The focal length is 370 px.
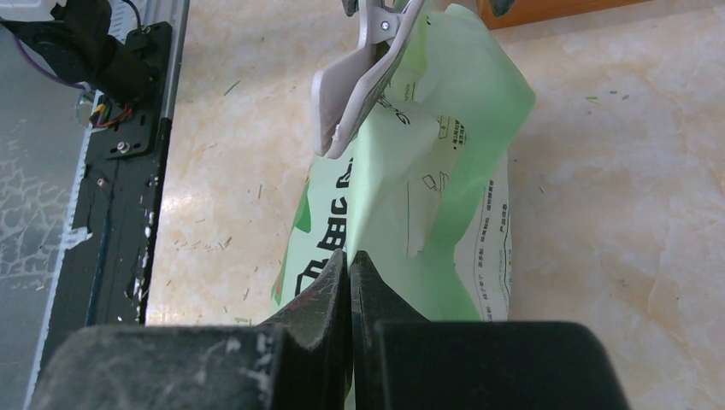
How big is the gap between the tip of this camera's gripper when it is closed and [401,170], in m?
0.04

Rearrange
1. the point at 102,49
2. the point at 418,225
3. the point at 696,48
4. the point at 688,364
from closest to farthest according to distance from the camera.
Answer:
the point at 418,225 < the point at 688,364 < the point at 696,48 < the point at 102,49

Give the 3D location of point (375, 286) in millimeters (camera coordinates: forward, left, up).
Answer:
(104, -4, -22)

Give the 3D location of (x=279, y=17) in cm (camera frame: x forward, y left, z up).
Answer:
(45.7, 10.3, 23.6)

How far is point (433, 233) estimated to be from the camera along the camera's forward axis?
0.19 metres

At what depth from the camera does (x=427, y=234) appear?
0.617ft

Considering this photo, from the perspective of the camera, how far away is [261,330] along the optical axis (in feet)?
0.11

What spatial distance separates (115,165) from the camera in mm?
451

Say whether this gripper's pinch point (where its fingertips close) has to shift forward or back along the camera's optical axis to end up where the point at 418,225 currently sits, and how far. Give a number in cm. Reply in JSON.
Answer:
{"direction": "forward", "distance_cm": 3.2}

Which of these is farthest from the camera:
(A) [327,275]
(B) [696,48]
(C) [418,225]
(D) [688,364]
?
(B) [696,48]

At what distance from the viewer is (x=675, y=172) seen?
0.940 feet

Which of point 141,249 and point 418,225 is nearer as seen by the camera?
point 418,225

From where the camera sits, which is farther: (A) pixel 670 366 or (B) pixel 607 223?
(B) pixel 607 223

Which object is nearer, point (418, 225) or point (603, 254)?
point (418, 225)

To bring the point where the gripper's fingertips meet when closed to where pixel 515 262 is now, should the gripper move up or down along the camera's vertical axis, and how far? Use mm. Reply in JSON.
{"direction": "down", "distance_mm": 24}

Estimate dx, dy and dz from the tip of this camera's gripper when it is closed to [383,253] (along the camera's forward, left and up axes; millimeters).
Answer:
(4, -12, 2)

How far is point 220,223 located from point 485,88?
0.30 meters

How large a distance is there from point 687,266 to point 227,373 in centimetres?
34.4

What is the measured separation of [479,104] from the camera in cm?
20.1

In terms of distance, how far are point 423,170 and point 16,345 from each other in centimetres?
50.5

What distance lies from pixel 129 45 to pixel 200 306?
37.8cm

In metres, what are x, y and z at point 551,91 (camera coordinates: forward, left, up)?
(0.333, -0.172, 0.105)

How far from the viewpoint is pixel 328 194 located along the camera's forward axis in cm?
19.4

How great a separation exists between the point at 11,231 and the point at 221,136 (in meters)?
0.31

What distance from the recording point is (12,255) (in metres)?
0.45

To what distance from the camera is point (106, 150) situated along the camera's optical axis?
45.5 cm

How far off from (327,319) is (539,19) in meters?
0.39
